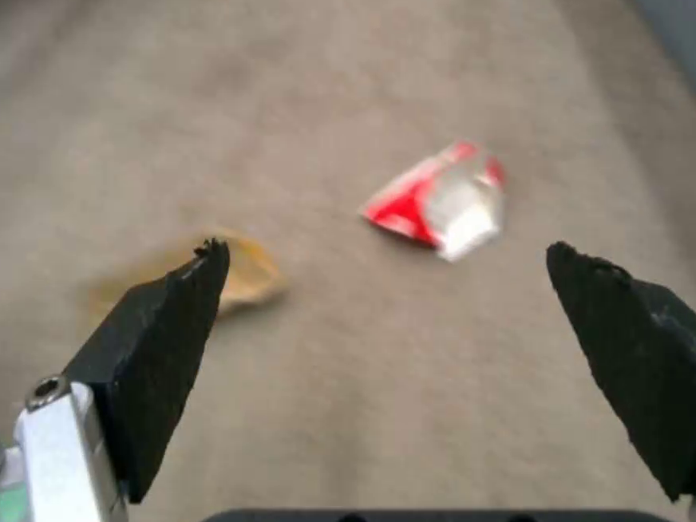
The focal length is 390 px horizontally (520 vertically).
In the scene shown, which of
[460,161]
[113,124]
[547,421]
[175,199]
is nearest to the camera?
[547,421]

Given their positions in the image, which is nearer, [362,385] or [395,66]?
[362,385]

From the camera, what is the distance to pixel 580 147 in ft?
1.623

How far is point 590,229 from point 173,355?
454 millimetres

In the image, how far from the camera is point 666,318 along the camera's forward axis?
3.21 inches

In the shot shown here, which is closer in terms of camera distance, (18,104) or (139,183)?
(139,183)

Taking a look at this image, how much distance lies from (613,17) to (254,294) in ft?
2.358

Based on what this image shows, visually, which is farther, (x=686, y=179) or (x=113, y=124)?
(x=113, y=124)

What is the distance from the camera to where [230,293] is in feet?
1.254

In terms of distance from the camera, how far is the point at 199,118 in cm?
58.5

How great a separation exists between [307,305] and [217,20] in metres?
0.572

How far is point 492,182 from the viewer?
0.424m

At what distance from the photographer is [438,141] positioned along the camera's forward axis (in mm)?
521

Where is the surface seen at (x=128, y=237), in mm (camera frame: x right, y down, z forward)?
(-262, -21, 467)

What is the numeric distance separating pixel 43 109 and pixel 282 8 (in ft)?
1.412

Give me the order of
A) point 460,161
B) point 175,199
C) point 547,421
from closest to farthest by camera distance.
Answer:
1. point 547,421
2. point 460,161
3. point 175,199

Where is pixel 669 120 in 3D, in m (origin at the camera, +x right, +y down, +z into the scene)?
(0.435, -0.143, 0.510)

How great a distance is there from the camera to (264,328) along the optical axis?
1.271 feet

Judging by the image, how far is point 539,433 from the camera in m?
0.316

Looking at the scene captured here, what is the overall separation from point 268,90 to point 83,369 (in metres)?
0.588

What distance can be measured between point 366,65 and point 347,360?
412 mm

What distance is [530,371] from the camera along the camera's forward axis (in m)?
0.343

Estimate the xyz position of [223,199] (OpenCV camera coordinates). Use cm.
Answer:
(-15.5, -5.8, 49.0)
